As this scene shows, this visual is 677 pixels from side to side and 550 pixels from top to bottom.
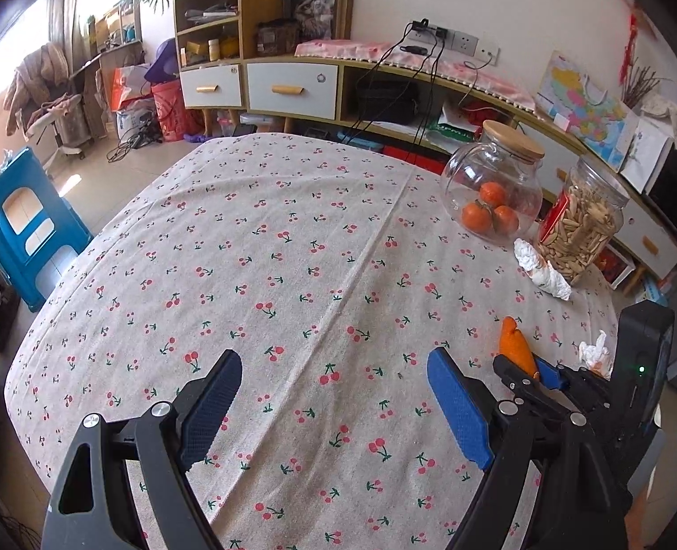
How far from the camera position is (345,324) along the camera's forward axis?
0.724 ft

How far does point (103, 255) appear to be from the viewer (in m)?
0.250

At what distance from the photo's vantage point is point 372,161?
385 mm

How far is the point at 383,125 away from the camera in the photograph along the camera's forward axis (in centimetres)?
79.0

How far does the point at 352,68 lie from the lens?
2.244 feet

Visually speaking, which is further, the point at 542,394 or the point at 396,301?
the point at 396,301

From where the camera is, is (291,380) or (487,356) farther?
(487,356)

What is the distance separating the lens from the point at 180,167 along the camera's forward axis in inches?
14.92

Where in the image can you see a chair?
(52, 103)

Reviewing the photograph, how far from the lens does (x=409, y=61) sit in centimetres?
61.5

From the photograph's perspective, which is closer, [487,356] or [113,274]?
[487,356]

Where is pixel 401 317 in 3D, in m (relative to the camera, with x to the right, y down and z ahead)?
(0.055, 0.037, 0.233)

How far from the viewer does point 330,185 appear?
1.101ft

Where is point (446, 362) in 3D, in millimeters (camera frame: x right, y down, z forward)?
(45, 36, 104)

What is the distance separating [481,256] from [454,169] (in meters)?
0.106

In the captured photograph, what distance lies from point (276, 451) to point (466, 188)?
0.322 metres

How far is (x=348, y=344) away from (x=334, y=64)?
33.46 inches

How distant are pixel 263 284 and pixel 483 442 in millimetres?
214
